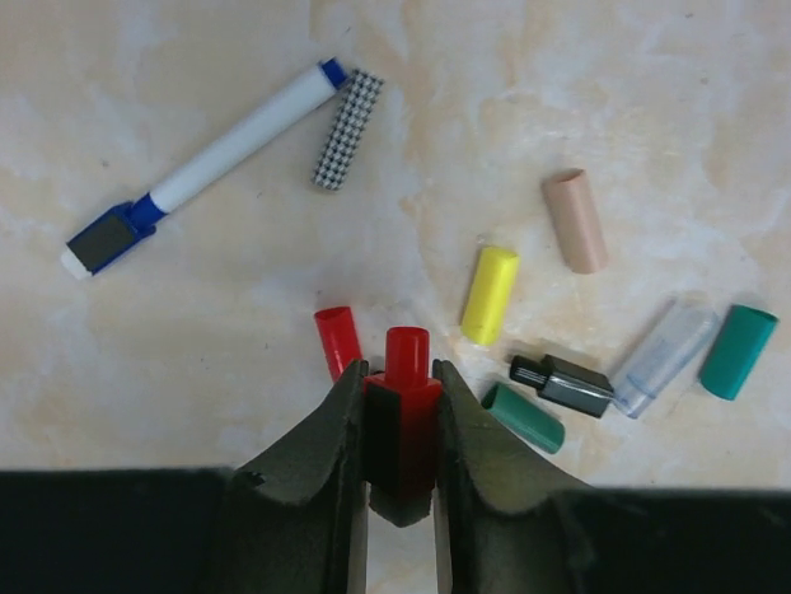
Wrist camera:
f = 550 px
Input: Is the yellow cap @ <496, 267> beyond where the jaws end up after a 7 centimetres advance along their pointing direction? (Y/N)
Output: N.
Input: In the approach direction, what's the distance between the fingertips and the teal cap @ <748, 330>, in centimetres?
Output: Roughly 2.6 centimetres.
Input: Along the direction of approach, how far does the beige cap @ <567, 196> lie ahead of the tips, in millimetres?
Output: Roughly 47 millimetres.
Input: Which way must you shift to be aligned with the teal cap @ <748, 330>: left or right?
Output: Right.
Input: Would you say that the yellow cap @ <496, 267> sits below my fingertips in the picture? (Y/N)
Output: N.
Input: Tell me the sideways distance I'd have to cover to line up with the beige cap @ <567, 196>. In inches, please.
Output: 1.9 inches right.
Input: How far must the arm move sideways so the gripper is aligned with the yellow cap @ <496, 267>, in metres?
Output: 0.029 metres right.
